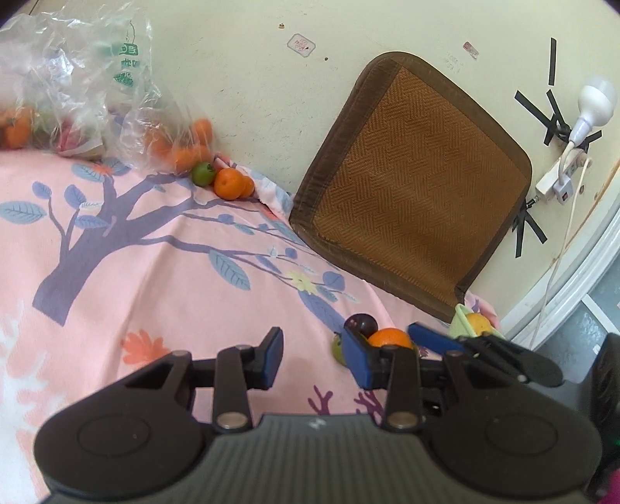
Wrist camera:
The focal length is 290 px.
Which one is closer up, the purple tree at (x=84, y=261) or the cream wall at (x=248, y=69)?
The purple tree.
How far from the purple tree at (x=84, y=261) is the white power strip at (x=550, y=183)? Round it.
Approximately 66cm.
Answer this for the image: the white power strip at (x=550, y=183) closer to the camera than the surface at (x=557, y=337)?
Yes.
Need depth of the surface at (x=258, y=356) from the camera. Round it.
Approximately 11cm.
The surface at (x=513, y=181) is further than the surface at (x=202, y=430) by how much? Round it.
Approximately 36cm.
